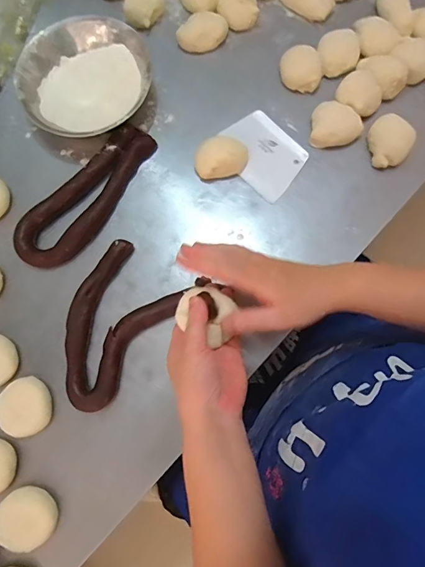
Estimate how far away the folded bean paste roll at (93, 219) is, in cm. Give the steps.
Edge pixels: (22, 260), (152, 137)
Physical span ≈ 24.8 cm
Span in the image = √((152 - 22)² + (260 - 137)²) = 179 px
Focal length ≈ 400 px
Distance from the camera = focal length × physical span / span in the image = 400 × 24.8 / 179 = 55.4 cm
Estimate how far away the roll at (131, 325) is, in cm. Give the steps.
Edge pixels: (177, 291), (89, 412)
Physical span ≈ 19.4 cm
Span in the image = √((177 - 89)² + (412 - 291)²) = 150 px
Distance from the camera = focal length × physical span / span in the image = 400 × 19.4 / 150 = 51.7 cm
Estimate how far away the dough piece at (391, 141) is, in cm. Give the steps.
Edge pixels: (391, 113), (391, 167)
Physical span ≈ 7.5 cm
Span in the image = 167 - 113 = 54 px
Distance from the camera = focal length × physical span / span in the image = 400 × 7.5 / 54 = 55.6 cm
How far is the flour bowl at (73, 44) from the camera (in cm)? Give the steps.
Edge pixels: (13, 76), (151, 76)
Physical span ≈ 19.9 cm
Span in the image = 151 - 13 = 138 px
Distance from the camera = focal length × physical span / span in the image = 400 × 19.9 / 138 = 57.7 cm
